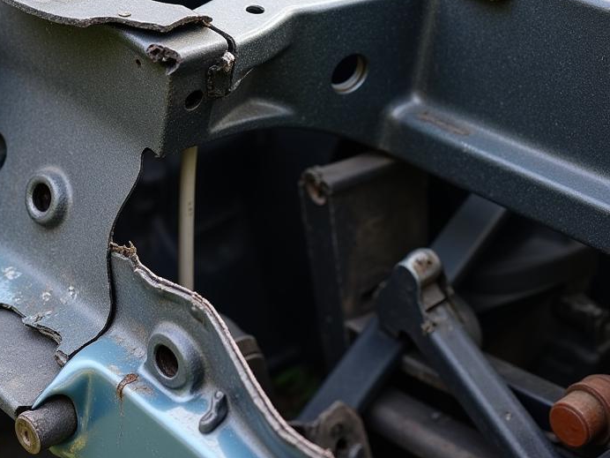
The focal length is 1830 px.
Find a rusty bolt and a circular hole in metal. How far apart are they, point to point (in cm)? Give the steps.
Rusty bolt: pixel (46, 424), depth ≈ 150.1 cm
Circular hole in metal: pixel (48, 198), depth ≈ 162.2 cm
Offset in the image plane ≈ 17.5 cm
Depth offset = 162.2 − 150.1 = 12.1 cm
Total distance = √(offset in the image plane² + depth offset²) = √(17.5² + 12.1²) = 21.3 cm
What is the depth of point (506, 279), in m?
1.930
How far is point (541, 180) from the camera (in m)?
1.647
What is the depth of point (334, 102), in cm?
172.3
